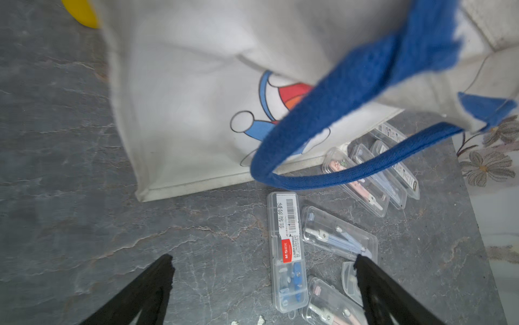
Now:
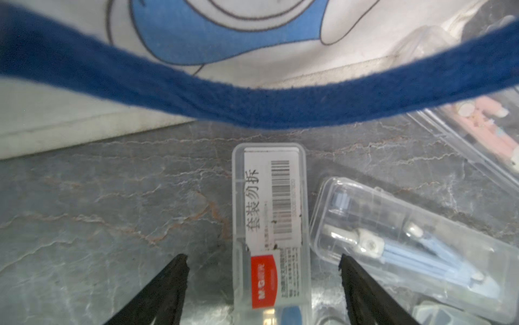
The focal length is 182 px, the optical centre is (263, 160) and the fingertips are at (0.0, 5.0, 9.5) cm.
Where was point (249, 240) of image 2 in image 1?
[280, 232]
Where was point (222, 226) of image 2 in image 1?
[263, 231]
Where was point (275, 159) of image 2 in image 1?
[287, 198]
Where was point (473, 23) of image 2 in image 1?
[350, 145]
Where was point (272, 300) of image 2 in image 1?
[290, 259]
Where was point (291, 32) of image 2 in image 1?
[295, 152]
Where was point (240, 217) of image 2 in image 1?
[276, 223]
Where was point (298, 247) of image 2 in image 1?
[298, 235]
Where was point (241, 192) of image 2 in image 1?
[276, 212]
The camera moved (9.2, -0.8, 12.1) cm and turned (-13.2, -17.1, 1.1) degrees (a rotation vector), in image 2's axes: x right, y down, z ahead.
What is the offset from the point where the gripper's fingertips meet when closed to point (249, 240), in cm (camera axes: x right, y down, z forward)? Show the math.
In image 1: (280, 232)
Lens distortion: small
Corrected for the turn = (280, 232) rotated by (13.2, 17.1, -1.1) degrees = (336, 189)
Disparity in x = 336 − 249 = 87 px
Pixels from centre = 336 − 263 = 73 px
Depth = (focal length × move right − pixels from centre × move ahead) / disparity = (182 × 9.2 − 73 × 12.1) / 87 = (1674.4 − 883.3) / 87 = 791.1 / 87 = 9.1 cm
Right of the camera ≈ -0.7 cm
Down from the camera ≈ 3.7 cm
From the fingertips = (right, down, depth) − fingertips = (-0.7, 3.7, 9.1) − (0.0, 5.0, 9.5) = (-0.7, -1.3, -0.4) cm
Would closing now pinch that exact spot? maybe
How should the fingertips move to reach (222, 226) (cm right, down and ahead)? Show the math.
In image 1: (263, 231)
Lens distortion: small
Corrected for the turn = (263, 231) rotated by (13.2, 17.1, -1.1) degrees = (318, 187)
Disparity in x = 318 − 222 = 96 px
Pixels from centre = 318 − 263 = 55 px
Depth = (focal length × move right − pixels from centre × move ahead) / disparity = (182 × 9.2 − 55 × 12.1) / 96 = (1674.4 − 665.5) / 96 = 1008.9 / 96 = 10.5 cm
Right of the camera ≈ -2.3 cm
Down from the camera ≈ 3.6 cm
From the fingertips = (right, down, depth) − fingertips = (-2.3, 3.6, 10.5) − (0.0, 5.0, 9.5) = (-2.3, -1.4, 1.0) cm
Would closing now pinch that exact spot? maybe
